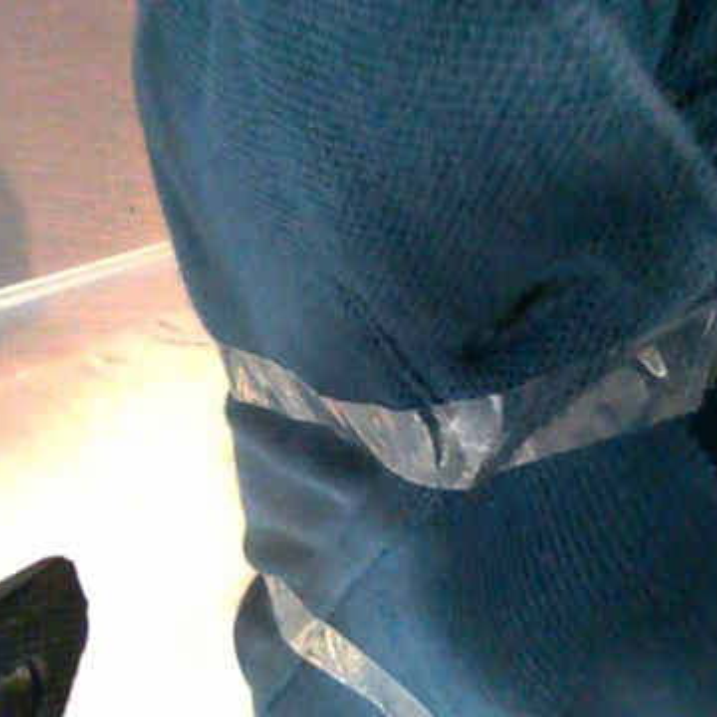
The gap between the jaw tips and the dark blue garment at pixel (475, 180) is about 2.4 in.
